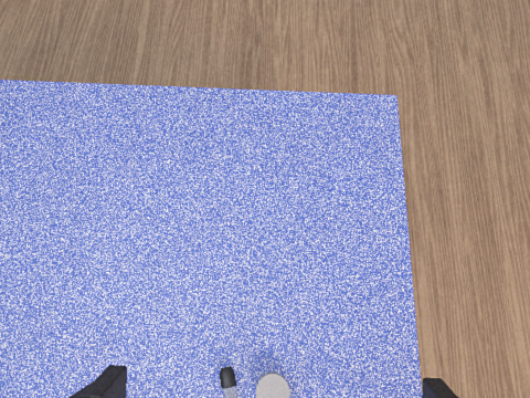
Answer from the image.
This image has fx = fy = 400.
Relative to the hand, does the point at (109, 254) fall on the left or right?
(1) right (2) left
(2) left
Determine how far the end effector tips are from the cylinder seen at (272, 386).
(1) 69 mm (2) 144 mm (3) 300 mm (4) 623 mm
(3) 300 mm
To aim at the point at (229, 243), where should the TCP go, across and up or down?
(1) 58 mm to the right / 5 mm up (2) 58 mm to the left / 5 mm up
(2) 58 mm to the left / 5 mm up
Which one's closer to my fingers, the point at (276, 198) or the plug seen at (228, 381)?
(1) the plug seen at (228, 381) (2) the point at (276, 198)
(1) the plug seen at (228, 381)
